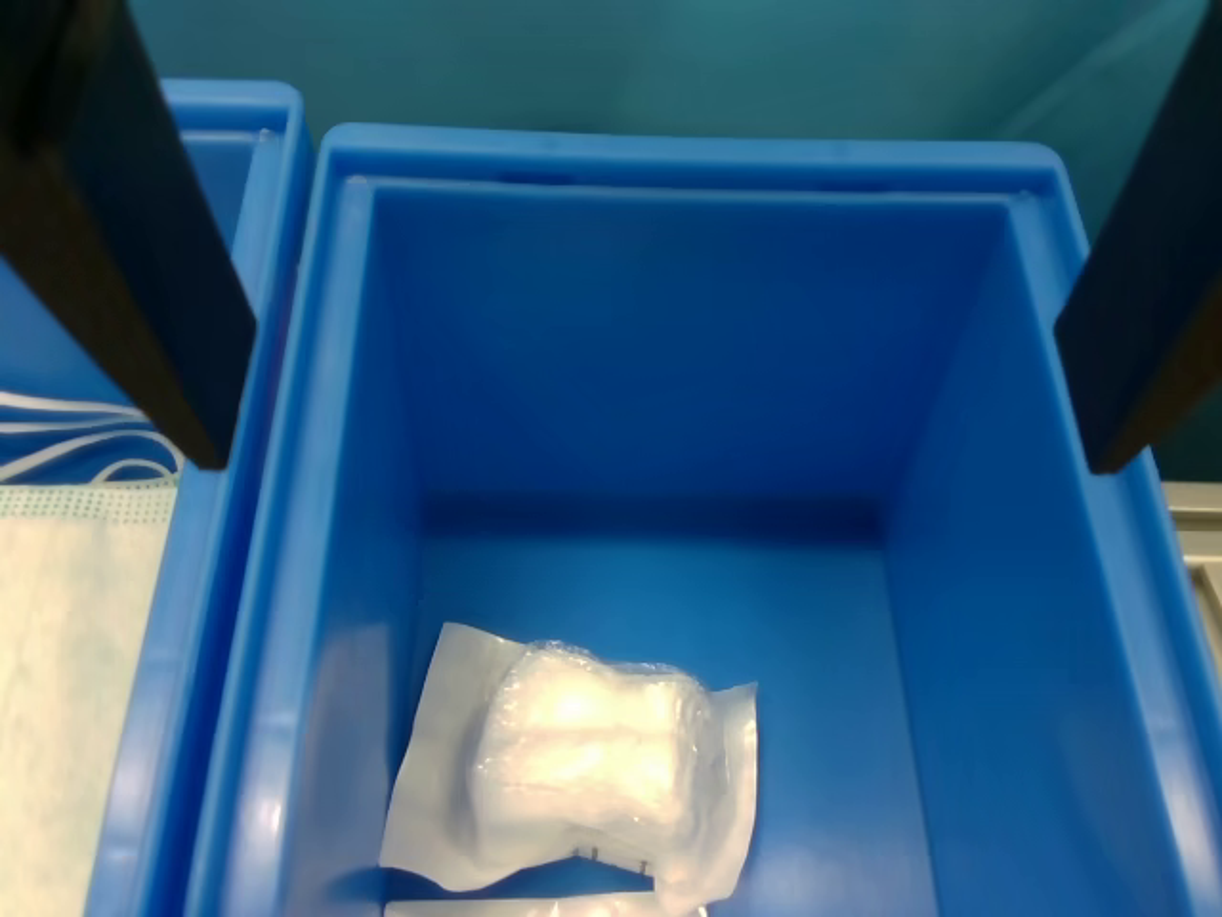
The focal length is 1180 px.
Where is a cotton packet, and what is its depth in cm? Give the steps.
Pixel: (583, 767)
Edge pixels: (409, 747), (753, 816)
Size in pixels = sqrt((753 - 409)^2 + (816 - 747)^2) = 351 px
Physical size: about 8.5 cm
Depth = focal length * physical size / size in pixels = 1180 * 8.5 / 351 = 28.6 cm
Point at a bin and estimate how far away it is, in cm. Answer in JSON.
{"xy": [995, 574], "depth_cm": 25.3}
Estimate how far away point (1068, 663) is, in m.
0.215
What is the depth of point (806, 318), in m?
0.274
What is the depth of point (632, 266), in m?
0.257
